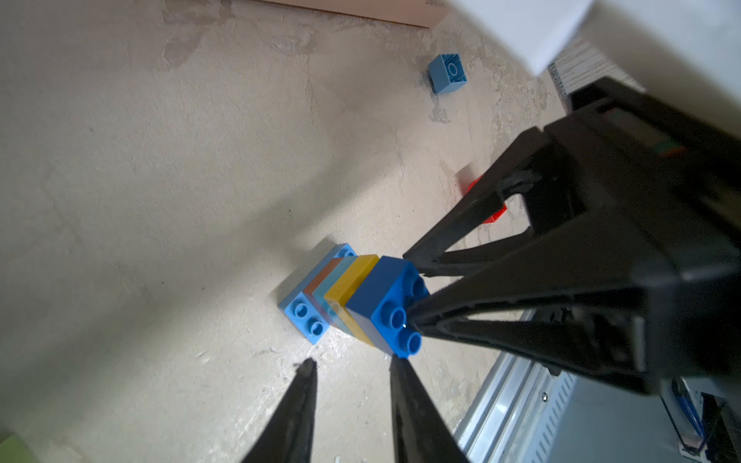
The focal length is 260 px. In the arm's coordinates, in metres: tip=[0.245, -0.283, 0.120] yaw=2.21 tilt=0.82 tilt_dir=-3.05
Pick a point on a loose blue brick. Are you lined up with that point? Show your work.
Loose blue brick: pixel (447, 74)
Where the gripper would land, going straight down: (289, 330)
Gap right in the picture ≈ 0.149 m
Gap up in the picture ≈ 0.231 m
Picture right, in the arm's axes = (cos(yaw), sin(yaw)) = (cos(2.21), sin(2.21)) = (-0.597, 0.803)
Picture up, in the arm's axes = (-sin(yaw), cos(yaw)) = (-0.803, -0.597)
Move = gap right · picture right + gap up · picture up = 0.149 · (-0.597, 0.803) + 0.231 · (-0.803, -0.597) = (-0.274, -0.018) m
Target = tip + move = (0.245, -0.283) + (-0.274, -0.018) = (-0.029, -0.301) m
Distance to move = √((-0.274)² + (-0.018)²) = 0.275 m
Lined up (within 0.02 m)? 0.275 ≥ 0.02, so no
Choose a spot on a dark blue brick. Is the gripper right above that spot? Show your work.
Dark blue brick: pixel (384, 300)
Where the gripper would land, going straight down: (289, 330)
Gap right in the picture ≈ 0.018 m
Gap up in the picture ≈ 0.022 m
Picture right, in the arm's axes = (cos(yaw), sin(yaw)) = (cos(2.21), sin(2.21)) = (-0.597, 0.803)
Picture up, in the arm's axes = (-sin(yaw), cos(yaw)) = (-0.803, -0.597)
Move = gap right · picture right + gap up · picture up = 0.018 · (-0.597, 0.803) + 0.022 · (-0.803, -0.597) = (-0.028, 0.001) m
Target = tip + move = (0.245, -0.283) + (-0.028, 0.001) = (0.217, -0.282) m
Distance to move = √((-0.028)² + 0.001²) = 0.028 m
Lined up (within 0.02 m)? 0.028 ≥ 0.02, so no
